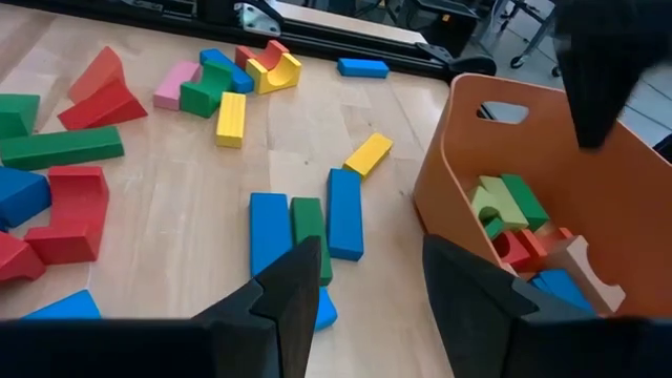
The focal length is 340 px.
Input: Which way should the end effector shift to line up with the green block seen at (38, 151), left or right?
Output: Pretty sure it's left.
Input: Which way should the end effector shift to line up with the red block seen at (112, 106), left or right?
Output: Pretty sure it's left.
Input: Which way should the end effector shift to line up with the pink block seen at (185, 71), left or right?
Output: Pretty sure it's left.
Input: Which way should the end effector shift to line up with the yellow block seen at (232, 109), left or right?
Output: Pretty sure it's left.
Input: Still short of the red block seen at (112, 106) after the jaws advance 460 millimeters straight ahead? True or false?
Output: false
Input: With 200 millimeters more along my pointing direction, would I still be short of the pink block seen at (185, 71)? True or false?
Output: true
Input: What is the remaining forward travel for the fingers to reach the green block seen at (38, 151)?
Output: 142 millimeters in the pointing direction.
